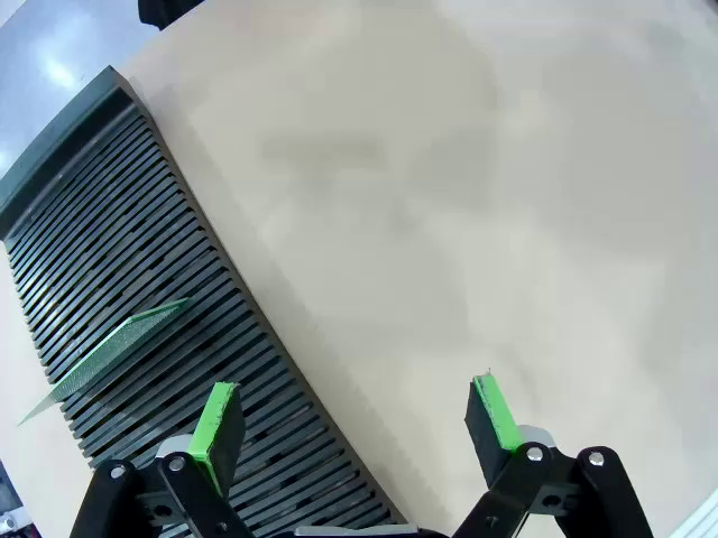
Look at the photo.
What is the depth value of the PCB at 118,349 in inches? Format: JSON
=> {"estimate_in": 9.1}
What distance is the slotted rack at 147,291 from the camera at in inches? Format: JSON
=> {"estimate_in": 9.6}
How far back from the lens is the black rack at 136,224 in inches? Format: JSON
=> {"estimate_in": 9.8}
